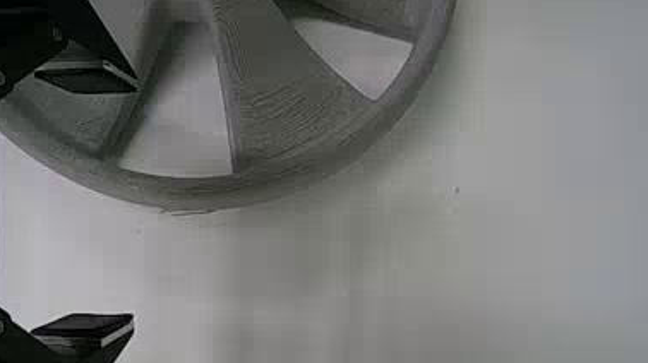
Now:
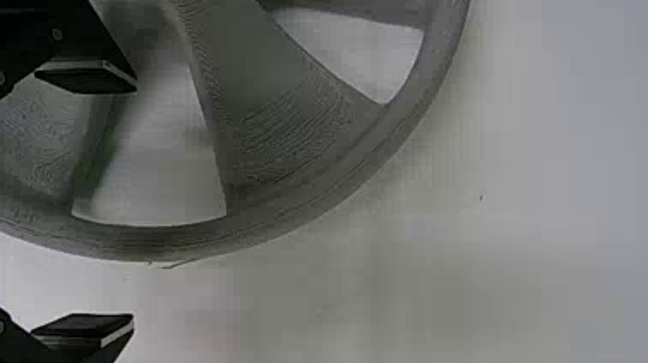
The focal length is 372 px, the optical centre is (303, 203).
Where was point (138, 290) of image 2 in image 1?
[149, 238]
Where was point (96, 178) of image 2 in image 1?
[128, 140]
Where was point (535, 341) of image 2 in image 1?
[495, 323]
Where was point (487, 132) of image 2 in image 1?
[465, 135]
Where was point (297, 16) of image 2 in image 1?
[310, 24]
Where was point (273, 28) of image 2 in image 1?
[291, 31]
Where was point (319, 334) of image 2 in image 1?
[301, 294]
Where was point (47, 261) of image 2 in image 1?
[76, 205]
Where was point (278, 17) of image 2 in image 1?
[297, 24]
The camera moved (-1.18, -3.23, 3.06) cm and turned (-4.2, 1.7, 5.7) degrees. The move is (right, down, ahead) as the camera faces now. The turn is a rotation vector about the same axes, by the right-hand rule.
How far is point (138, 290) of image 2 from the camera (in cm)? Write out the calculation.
Same point in image 1: (149, 238)
Lens distortion: small
Without the rotation = (149, 238) rotated by (4.2, -1.7, -5.7) degrees = (140, 227)
Parallax in y = 227 - 290 = -63 px
Pixels from centre = 227 - 203 = 24 px
Depth = (focal length × move down - pixels from centre × move ahead) / parallax = (372 × (-3.23) - 24 × 3.06) / (-63) = (-1201.56 - 73.44) / (-63) = -1275 / (-63) = 20.2 cm
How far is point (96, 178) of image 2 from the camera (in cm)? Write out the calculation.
Same point in image 1: (128, 140)
Lens distortion: small
Without the rotation = (128, 140) rotated by (4.2, -1.7, -5.7) degrees = (105, 129)
Parallax in y = 129 - 178 = -49 px
Pixels from centre = 129 - 203 = -74 px
Depth = (focal length × move down - pixels from centre × move ahead) / parallax = (372 × (-3.23) - (-74) × 3.06) / (-49) = (-1201.56 - (-226.44)) / (-49) = -975.12 / (-49) = 19.9 cm
